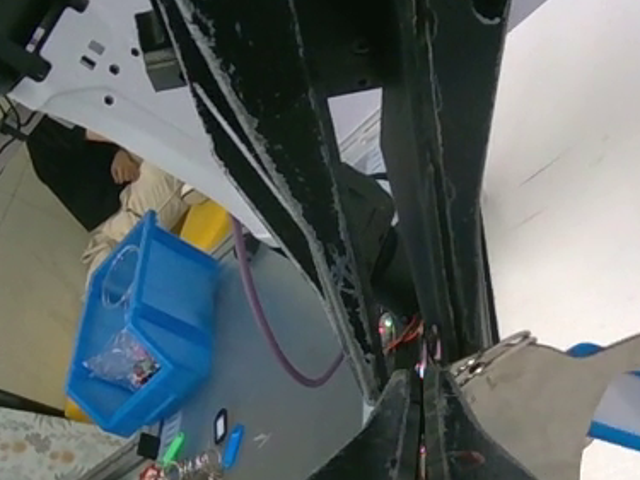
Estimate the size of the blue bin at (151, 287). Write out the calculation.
True span: about 26.0 cm
Edges: (125, 436), (170, 233)
Span in pixels = sqrt((170 - 125)^2 + (436 - 233)^2) = 208 px
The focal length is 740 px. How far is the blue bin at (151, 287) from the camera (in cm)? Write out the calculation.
Distance = focal length * true span / span in pixels = 740 * 26.0 / 208 = 92.5 cm
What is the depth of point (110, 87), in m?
0.45
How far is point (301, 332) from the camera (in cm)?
75.8
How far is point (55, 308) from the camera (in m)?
2.79
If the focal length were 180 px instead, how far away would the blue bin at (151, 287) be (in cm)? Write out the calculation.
Distance = focal length * true span / span in pixels = 180 * 26.0 / 208 = 22.5 cm
